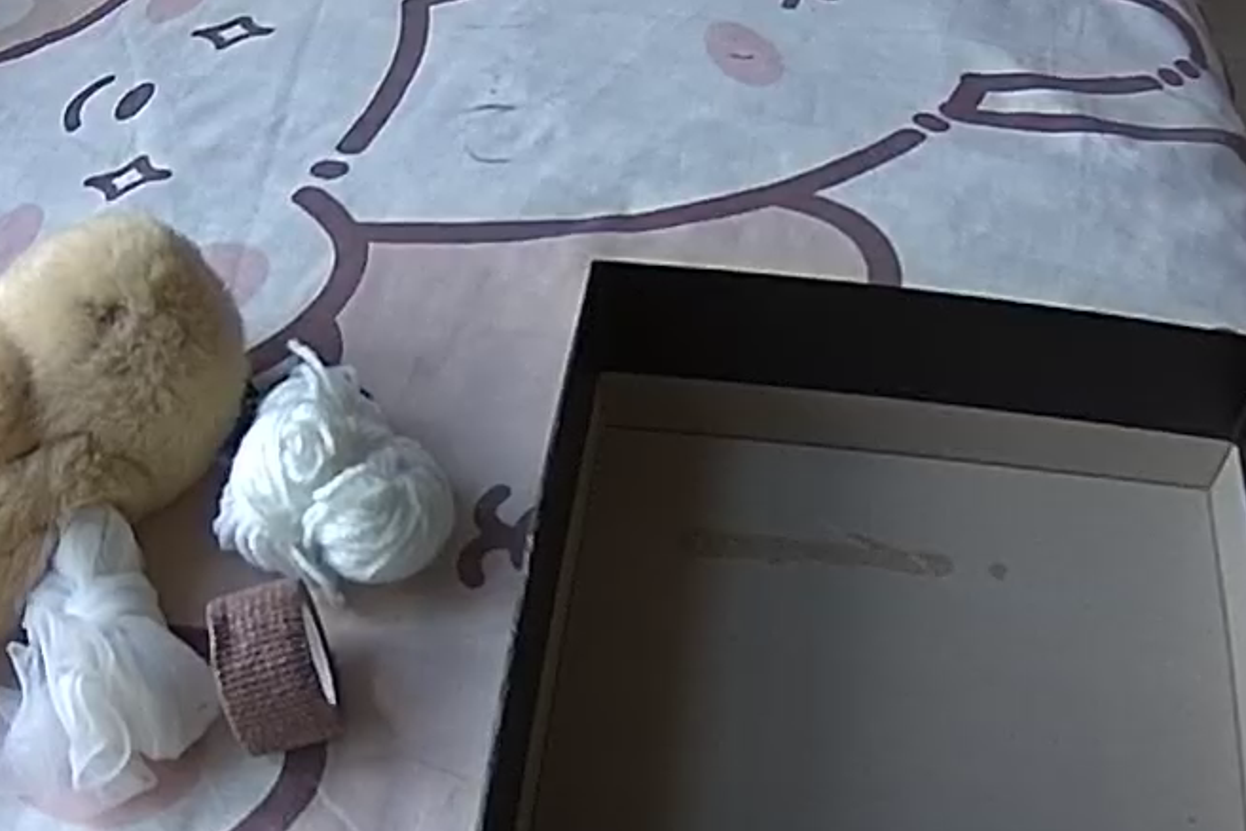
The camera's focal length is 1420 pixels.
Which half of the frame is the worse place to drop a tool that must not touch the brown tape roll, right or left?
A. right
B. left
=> B.
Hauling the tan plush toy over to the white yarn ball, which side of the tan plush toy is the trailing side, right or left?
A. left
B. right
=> A.
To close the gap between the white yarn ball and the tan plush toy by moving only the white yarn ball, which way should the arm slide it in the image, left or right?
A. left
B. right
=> A.
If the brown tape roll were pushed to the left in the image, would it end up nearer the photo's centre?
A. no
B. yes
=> A.
